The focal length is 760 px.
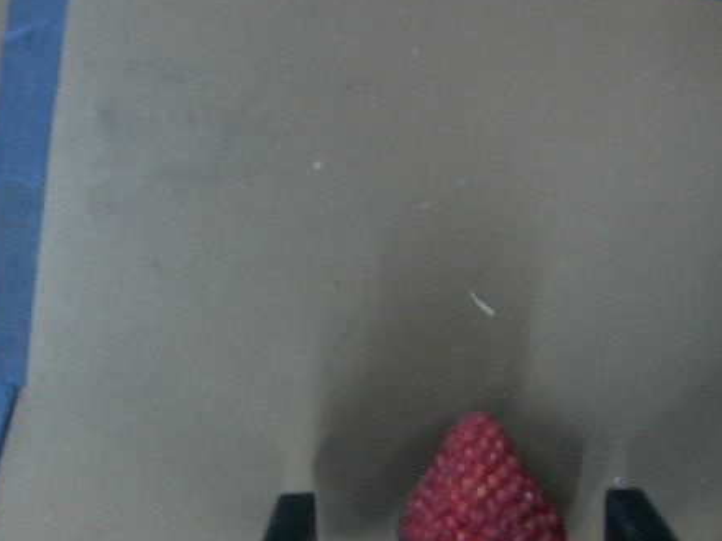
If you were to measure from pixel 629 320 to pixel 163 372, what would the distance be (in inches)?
3.57

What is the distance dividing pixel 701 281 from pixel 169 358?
0.338 ft

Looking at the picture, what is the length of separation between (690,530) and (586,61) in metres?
0.100

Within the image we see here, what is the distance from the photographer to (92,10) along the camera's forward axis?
0.432 feet

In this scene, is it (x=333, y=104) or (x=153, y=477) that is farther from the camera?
(x=153, y=477)

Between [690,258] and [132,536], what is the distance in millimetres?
125

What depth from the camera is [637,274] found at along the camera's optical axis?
14.3 centimetres

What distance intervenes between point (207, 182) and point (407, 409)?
0.191ft

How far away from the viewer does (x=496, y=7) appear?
0.130 meters

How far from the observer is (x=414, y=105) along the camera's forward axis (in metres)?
0.135

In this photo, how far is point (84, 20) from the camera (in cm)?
13.2

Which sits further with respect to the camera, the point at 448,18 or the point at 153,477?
the point at 153,477

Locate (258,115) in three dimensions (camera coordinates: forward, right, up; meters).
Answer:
(0.136, -0.018, 0.028)

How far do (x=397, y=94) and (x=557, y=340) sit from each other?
0.056 m

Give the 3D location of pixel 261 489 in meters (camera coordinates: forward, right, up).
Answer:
(0.156, -0.020, -0.044)

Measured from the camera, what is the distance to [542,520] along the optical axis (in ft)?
0.441

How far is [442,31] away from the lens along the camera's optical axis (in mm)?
131

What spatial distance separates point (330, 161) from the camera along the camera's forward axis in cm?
13.8

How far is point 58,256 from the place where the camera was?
14.4cm

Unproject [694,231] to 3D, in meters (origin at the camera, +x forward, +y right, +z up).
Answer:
(0.140, 0.063, 0.007)
